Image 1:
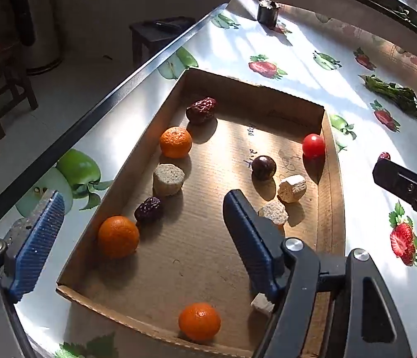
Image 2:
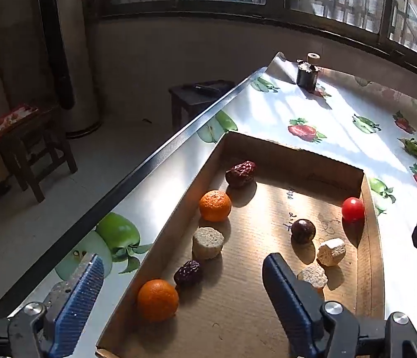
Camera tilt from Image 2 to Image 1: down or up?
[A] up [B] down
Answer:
[B]
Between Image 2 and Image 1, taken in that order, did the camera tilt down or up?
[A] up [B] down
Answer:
[B]
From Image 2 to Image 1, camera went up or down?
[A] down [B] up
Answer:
[A]
